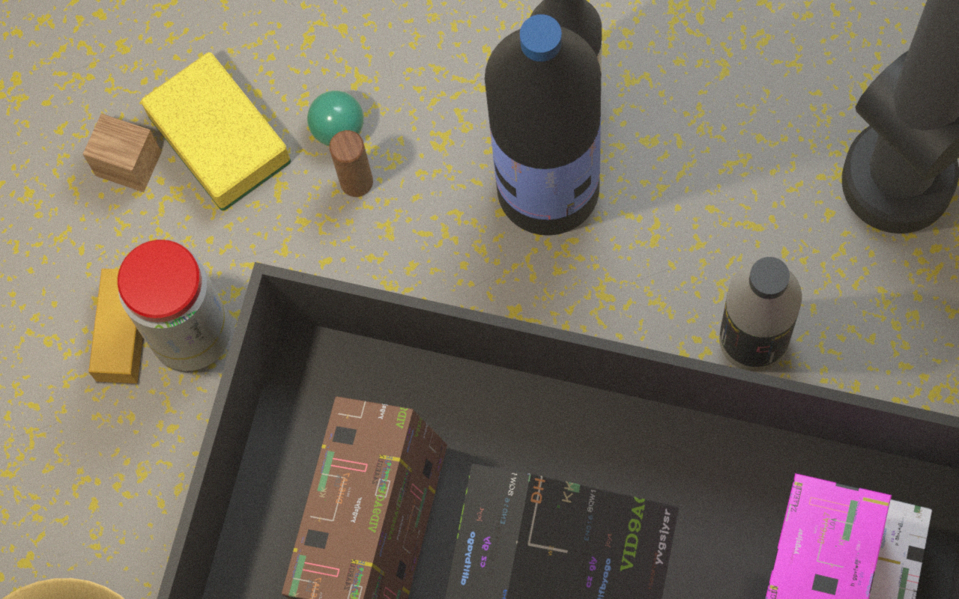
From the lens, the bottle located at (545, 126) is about 1.62 meters away.
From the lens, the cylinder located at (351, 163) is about 1.79 meters away.
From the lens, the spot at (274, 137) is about 1.84 meters away.
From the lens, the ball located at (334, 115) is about 1.84 meters away.
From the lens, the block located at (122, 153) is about 1.83 meters away.
